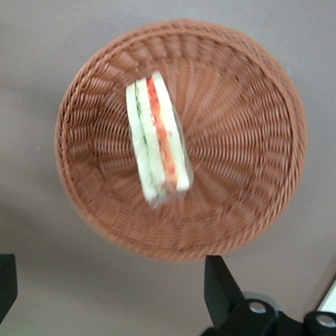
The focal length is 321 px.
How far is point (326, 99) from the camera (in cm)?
39.7
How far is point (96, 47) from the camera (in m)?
0.404
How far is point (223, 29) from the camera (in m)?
0.334
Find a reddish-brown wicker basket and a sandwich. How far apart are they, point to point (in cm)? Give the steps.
Reddish-brown wicker basket: pixel (242, 120), depth ≈ 39.8 cm
Sandwich: pixel (158, 140), depth ≈ 33.3 cm
Difference in the image plane ≈ 11.2 cm
Depth difference = 39.8 − 33.3 = 6.5 cm
Straight-line distance = √(difference in the image plane² + depth difference²) = √(11.2² + 6.5²) = 12.9 cm
